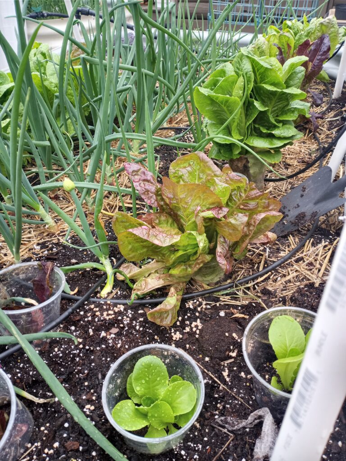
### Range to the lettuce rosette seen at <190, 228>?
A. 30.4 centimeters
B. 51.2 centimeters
B

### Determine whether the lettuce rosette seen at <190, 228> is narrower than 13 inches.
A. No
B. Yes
B

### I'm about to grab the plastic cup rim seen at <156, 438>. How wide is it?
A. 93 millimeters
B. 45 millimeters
A

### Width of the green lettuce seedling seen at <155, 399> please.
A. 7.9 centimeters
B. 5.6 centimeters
A

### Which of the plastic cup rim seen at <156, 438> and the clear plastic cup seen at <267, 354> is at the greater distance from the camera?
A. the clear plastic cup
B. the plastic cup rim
A

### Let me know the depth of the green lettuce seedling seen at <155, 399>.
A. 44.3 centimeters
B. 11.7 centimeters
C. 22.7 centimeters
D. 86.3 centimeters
A

